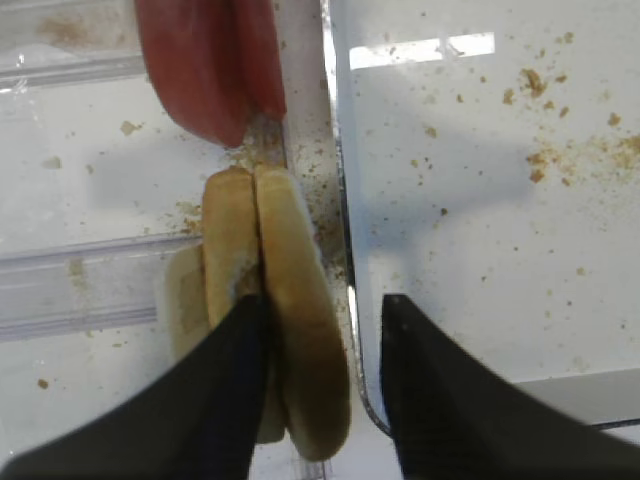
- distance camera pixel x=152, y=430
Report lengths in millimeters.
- 64 millimeters
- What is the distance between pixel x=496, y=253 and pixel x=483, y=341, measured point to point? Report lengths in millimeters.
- 39 millimeters
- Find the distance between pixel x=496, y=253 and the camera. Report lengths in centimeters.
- 20.8 centimeters
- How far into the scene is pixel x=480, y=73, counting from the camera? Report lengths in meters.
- 0.198 meters
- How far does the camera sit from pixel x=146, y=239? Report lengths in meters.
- 0.205 meters
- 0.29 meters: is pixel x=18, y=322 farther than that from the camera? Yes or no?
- No
